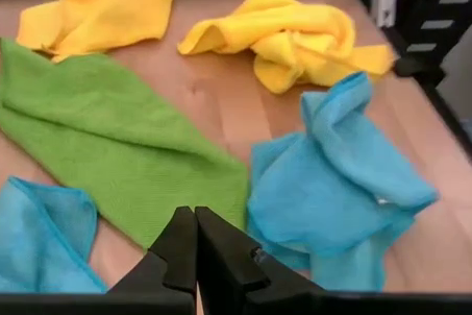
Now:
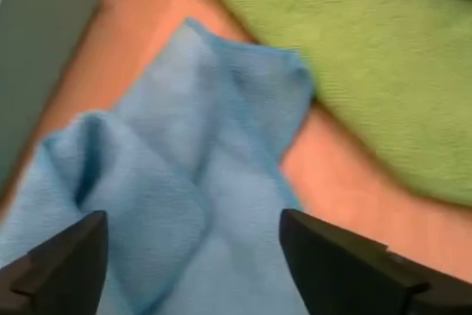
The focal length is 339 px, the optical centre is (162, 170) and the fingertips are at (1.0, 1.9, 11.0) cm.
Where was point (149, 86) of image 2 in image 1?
out of view
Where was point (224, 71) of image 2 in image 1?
[41, 211]
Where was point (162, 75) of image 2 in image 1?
out of view
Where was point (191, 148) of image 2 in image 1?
[30, 266]
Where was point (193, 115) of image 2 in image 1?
[27, 244]
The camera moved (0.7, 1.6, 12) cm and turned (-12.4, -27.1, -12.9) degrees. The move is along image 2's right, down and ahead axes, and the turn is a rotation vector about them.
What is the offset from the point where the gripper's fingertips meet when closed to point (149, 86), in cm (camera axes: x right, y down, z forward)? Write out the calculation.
In image 1: out of view, so can't triangulate
Estimated depth: about 19.7 cm
Right of the camera = (x - centre x) * depth / focal length = (149 - 162) * 19.7 / 339 = -0.8 cm
Down from the camera = (y - centre y) * depth / focal length = (86 - 170) * 19.7 / 339 = -4.9 cm
Offset = (right, down, depth) - fingertips = (-0.8, -4.9, 19.7) - (1.0, 1.9, 11.0) = (-1.8, -6.8, 8.7) cm
Between the fingers? no
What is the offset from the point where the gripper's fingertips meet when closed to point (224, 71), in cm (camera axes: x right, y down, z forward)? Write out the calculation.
In image 1: (41, 211)
Lens distortion: small
With the camera's turn undone = (41, 211) rotated by (12.4, 27.1, 12.9) degrees = (208, 127)
Disparity in y = 127 - 71 = 56 px
Pixels from centre = 127 - 170 = -43 px
Depth = (focal length * move down - pixels from centre * move ahead) / disparity = (339 * 1.6 - (-43) * 12) / 56 = (542.4 - (-516)) / 56 = 1058.4 / 56 = 18.9 cm
Right of the camera = (x - centre x) * depth / focal length = (224 - 162) * 18.9 / 339 = 3.5 cm
Down from the camera = (y - centre y) * depth / focal length = (71 - 170) * 18.9 / 339 = -5.5 cm
Offset = (right, down, depth) - fingertips = (3.5, -5.5, 18.9) - (1.0, 1.9, 11.0) = (2.5, -7.4, 7.9) cm
Between the fingers? no
